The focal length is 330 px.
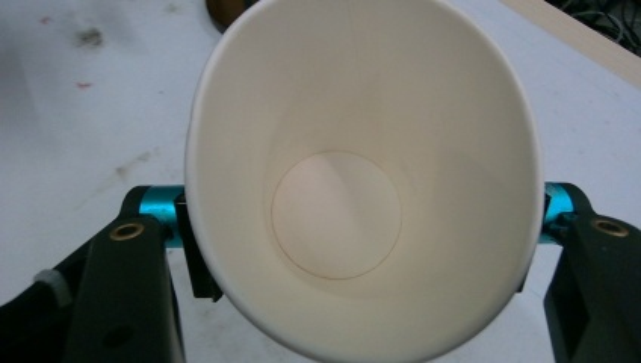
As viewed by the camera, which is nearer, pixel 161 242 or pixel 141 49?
pixel 161 242

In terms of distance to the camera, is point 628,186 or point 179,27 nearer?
point 628,186

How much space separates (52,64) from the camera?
267 mm

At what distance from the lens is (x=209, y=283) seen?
82 millimetres

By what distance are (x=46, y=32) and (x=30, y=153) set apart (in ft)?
0.428

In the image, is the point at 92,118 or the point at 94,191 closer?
the point at 94,191

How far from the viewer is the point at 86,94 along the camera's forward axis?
0.253 m

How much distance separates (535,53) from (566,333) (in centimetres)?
29.2

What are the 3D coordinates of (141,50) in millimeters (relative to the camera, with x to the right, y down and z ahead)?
(-151, -110, 276)

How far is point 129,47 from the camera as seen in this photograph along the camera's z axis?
0.278 metres

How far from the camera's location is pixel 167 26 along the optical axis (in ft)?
0.955

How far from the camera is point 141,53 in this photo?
274 mm

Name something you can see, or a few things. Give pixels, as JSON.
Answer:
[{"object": "cup", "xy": [356, 188]}]

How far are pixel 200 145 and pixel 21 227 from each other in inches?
8.29

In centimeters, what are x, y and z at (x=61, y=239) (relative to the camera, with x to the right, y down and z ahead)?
(-15.7, 3.6, 19.8)

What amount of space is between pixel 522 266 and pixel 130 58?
0.309 metres

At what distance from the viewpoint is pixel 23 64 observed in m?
0.267

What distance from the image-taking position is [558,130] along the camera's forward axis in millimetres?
243
